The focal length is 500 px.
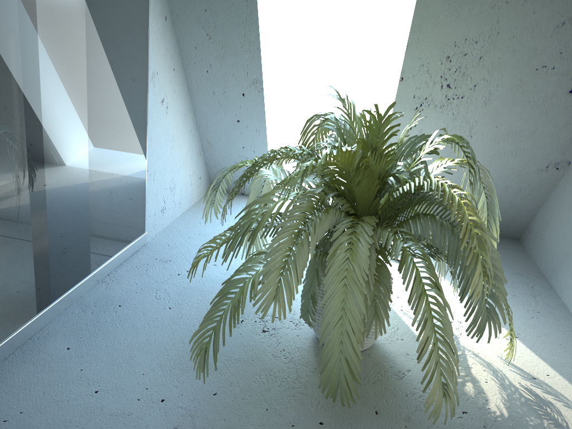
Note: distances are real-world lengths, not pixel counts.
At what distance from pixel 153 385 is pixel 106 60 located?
116 centimetres

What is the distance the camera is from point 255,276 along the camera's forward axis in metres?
1.35

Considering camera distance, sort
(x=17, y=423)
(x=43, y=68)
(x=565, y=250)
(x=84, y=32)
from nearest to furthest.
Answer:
(x=17, y=423)
(x=43, y=68)
(x=84, y=32)
(x=565, y=250)

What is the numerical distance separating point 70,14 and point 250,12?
0.86 meters

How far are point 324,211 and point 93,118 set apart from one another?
37.3 inches

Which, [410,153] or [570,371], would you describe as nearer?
[410,153]

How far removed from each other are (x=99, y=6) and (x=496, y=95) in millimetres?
1718

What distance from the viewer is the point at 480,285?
4.21 feet

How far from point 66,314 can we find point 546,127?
2251 millimetres

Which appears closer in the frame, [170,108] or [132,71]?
[132,71]

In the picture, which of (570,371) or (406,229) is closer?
(406,229)

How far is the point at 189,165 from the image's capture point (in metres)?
2.87

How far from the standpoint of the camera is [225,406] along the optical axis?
1.44 m

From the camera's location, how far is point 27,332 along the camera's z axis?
63.5 inches

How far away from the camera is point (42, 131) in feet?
5.02

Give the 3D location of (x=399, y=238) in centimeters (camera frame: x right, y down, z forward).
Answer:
(33, 7, 142)

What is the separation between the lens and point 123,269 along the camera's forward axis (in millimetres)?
2159

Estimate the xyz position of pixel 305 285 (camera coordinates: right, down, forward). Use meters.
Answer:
(0.06, 0.22, 1.56)

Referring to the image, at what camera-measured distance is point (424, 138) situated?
5.40 feet

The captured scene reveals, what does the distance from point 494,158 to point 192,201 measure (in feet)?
5.69

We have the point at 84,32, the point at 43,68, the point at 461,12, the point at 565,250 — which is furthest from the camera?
the point at 565,250

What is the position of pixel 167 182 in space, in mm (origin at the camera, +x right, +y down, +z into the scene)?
(-620, -168, 2586)

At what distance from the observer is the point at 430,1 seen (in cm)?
198
